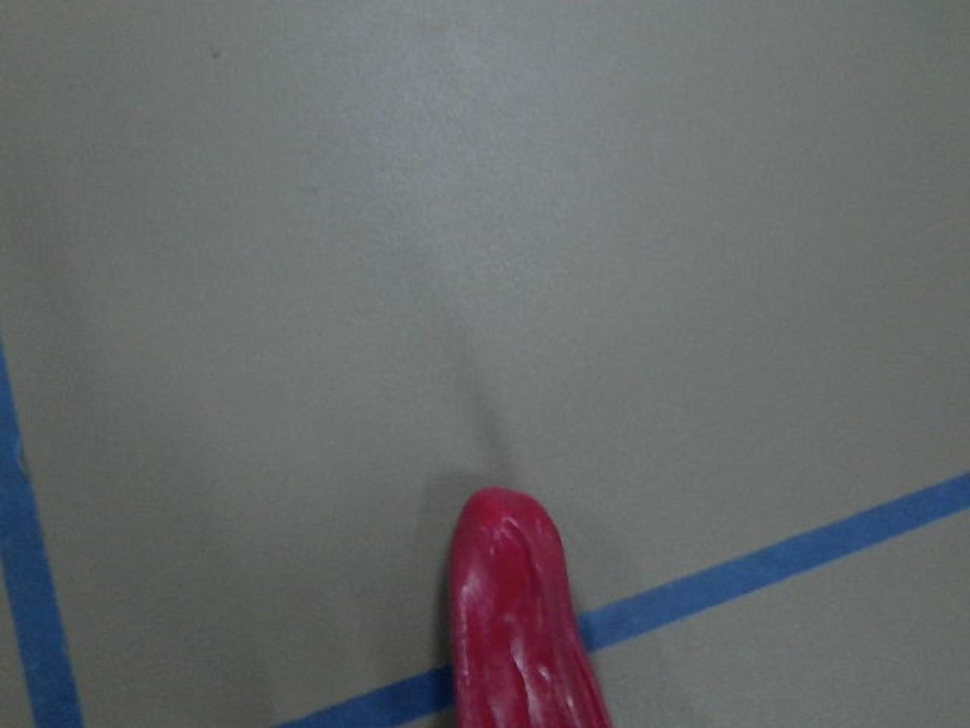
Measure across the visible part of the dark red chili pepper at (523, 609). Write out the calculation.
Actual size ≈ 2.8 cm
Endpoints: (451, 615), (572, 606)
Apparent size = √((572 − 451)² + (615 − 606)²) = 121 px
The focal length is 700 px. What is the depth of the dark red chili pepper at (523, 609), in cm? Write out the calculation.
Distance from the camera = focal length × actual size ÷ apparent size = 700 × 2.8 ÷ 121 = 16.2 cm
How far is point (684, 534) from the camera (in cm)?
19.5
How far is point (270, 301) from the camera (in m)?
0.191
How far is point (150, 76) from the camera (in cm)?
19.9
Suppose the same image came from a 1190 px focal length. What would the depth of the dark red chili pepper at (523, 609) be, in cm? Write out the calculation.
Distance from the camera = focal length × actual size ÷ apparent size = 1190 × 2.8 ÷ 121 = 27.5 cm
